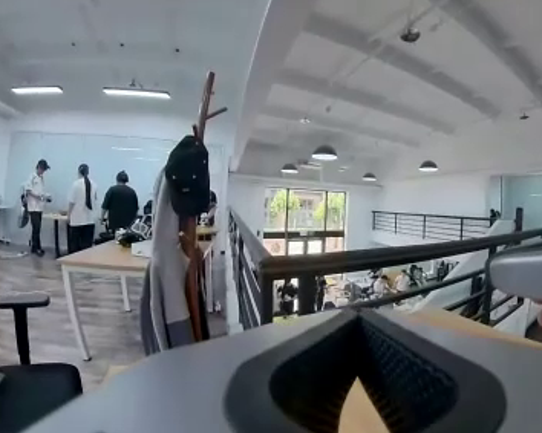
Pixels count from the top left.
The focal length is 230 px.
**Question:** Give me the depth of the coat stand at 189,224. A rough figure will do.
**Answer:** 91 centimeters

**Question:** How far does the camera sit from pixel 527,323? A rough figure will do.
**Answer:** 101 centimeters

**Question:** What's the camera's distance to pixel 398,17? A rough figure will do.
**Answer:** 201 centimeters

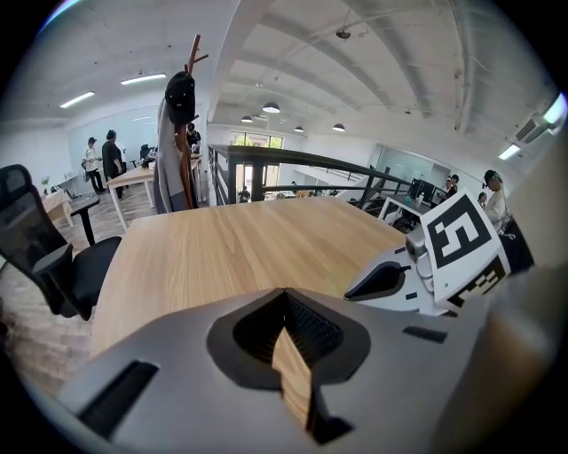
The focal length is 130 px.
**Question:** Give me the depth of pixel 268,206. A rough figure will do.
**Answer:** 63 centimeters

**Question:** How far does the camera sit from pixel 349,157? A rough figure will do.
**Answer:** 506 centimeters

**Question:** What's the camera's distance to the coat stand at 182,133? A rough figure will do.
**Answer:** 55 centimeters

